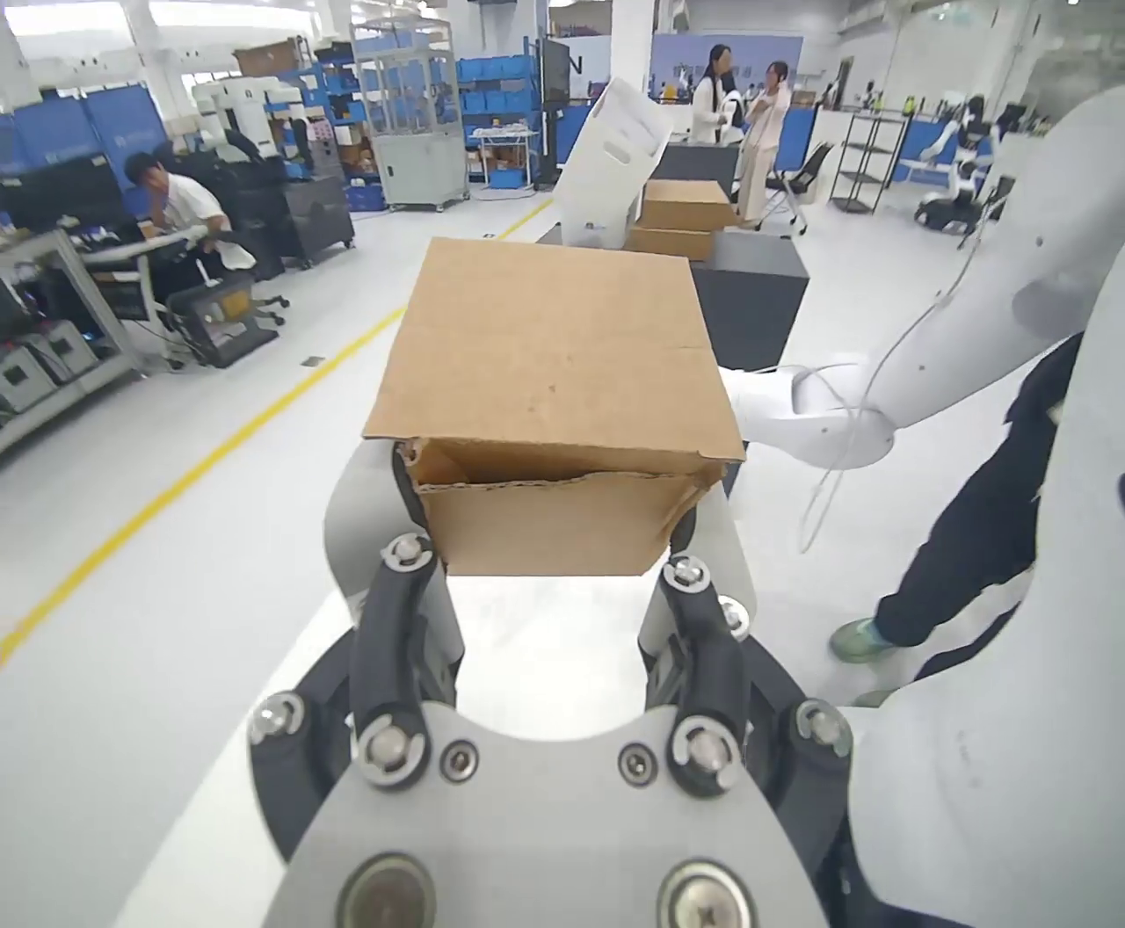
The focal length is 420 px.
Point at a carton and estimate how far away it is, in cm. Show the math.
Position in the image: (552, 395)
Opposite edges: (376, 403), (733, 419)
Span in pixels = sqrt((733 - 376)^2 + (419 - 403)^2) = 357 px
Actual span ≈ 7.8 cm
Depth = focal length * actual span / span in pixels = 420 * 7.8 / 357 = 9.2 cm
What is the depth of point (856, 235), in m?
4.398
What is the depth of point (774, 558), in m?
1.484
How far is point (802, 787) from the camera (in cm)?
6.6
